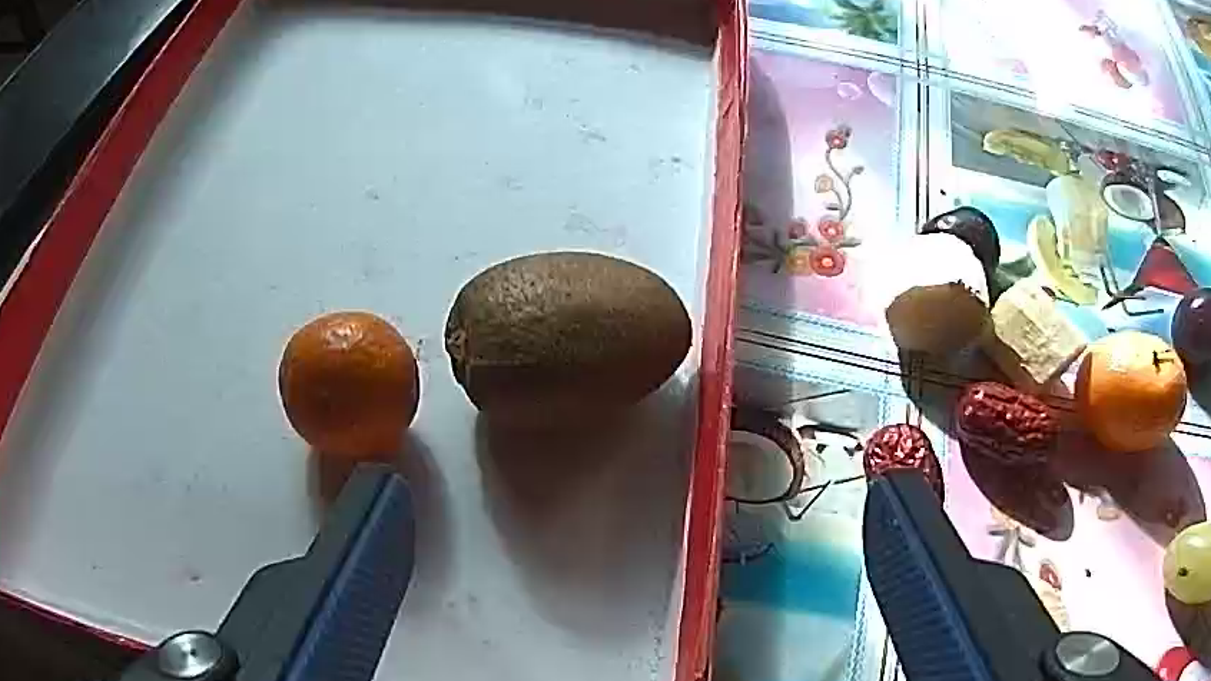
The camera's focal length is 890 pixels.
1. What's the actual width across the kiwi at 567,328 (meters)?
Best guess: 0.041 meters.
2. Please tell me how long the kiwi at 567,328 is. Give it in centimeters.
I'd say 6.1 centimeters.
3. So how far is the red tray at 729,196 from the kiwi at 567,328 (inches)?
I'd say 2.9 inches.
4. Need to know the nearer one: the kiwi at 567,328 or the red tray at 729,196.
The kiwi, by the look of it.
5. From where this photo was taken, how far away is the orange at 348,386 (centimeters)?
The orange at 348,386 sits about 20.1 centimeters away.
